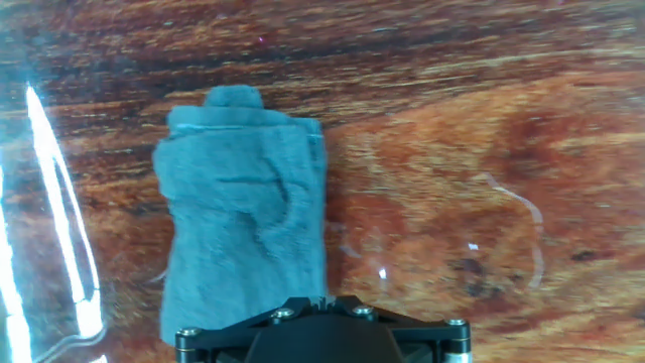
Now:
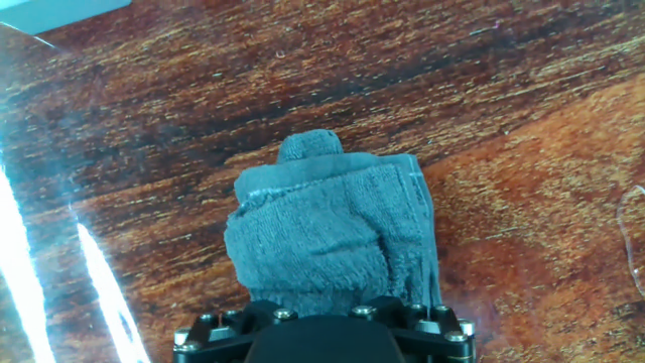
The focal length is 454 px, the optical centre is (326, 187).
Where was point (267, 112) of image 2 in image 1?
[205, 61]
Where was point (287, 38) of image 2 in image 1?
[230, 4]
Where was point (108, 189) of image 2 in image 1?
[68, 101]
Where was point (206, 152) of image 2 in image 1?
[150, 85]
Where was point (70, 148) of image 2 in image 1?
[40, 62]
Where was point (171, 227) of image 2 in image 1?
[116, 141]
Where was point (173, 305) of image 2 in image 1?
[110, 202]
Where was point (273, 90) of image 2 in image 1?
[212, 44]
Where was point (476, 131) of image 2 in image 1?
[367, 108]
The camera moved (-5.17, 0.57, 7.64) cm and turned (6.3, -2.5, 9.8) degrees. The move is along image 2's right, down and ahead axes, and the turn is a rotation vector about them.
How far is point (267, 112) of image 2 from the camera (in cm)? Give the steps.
Match in image 1: (205, 61)
Lens distortion: small
Without the rotation = (205, 61) rotated by (-6.3, 2.5, -9.8) degrees = (213, 134)
Parallax in x = 213 - 267 = -54 px
Pixels from centre = 213 - 326 = -113 px
Depth = (focal length * move right - pixels from centre * move ahead) / parallax = (454 * (-5.17) - (-113) * 7.64) / (-54) = (-2347.18 - (-863.32)) / (-54) = -1483.86 / (-54) = 27.5 cm
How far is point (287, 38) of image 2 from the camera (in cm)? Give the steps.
Match in image 1: (230, 4)
Lens distortion: small
Without the rotation = (230, 4) rotated by (-6.3, 2.5, -9.8) degrees = (229, 77)
Parallax in x = 229 - 287 = -58 px
Pixels from centre = 229 - 326 = -97 px
Depth = (focal length * move right - pixels from centre * move ahead) / parallax = (454 * (-5.17) - (-97) * 7.64) / (-58) = (-2347.18 - (-741.08)) / (-58) = -1606.1 / (-58) = 27.7 cm
